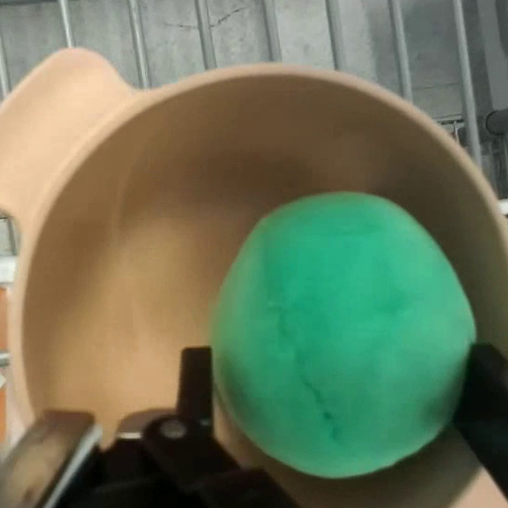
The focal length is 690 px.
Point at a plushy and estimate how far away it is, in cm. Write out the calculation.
Pixel: (344, 306)
Opposite edges: (219, 297), (462, 372)
Span in pixels = sqrt((462 - 219)^2 + (372 - 297)^2) = 254 px
Physical span: about 6.0 cm
Distance from the camera = focal length * physical span / span in pixels = 690 * 6.0 / 254 = 16.3 cm
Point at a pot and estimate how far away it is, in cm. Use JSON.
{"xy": [120, 232], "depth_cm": 19.1}
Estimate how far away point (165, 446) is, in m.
0.12
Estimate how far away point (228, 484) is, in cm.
9.8
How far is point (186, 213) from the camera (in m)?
0.20
